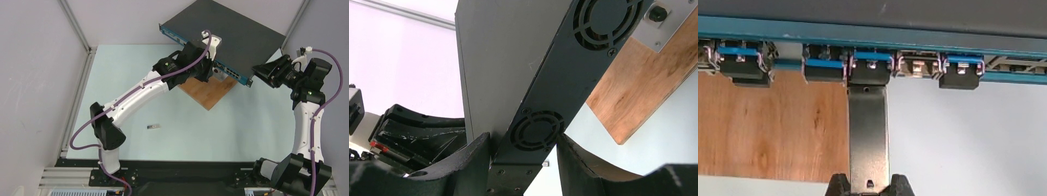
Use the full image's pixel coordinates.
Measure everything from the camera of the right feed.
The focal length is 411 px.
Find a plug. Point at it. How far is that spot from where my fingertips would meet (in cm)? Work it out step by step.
Where the fingertips would meet: pixel (873, 182), depth ≈ 14.9 cm
Plug: pixel (867, 130), depth ≈ 13.6 cm
Forward = object depth - fingertip depth = 13.6 - 14.9 = -1.3 cm
Right of the fingertips ≈ -0.2 cm
Down from the fingertips ≈ -1.9 cm
Distance = √(forward² + right² + down²) = √((-1.3)² + (-0.2)² + (-1.9)²) = 2.3 cm
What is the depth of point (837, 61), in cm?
12.3
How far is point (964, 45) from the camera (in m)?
0.120
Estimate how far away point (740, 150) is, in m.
0.395
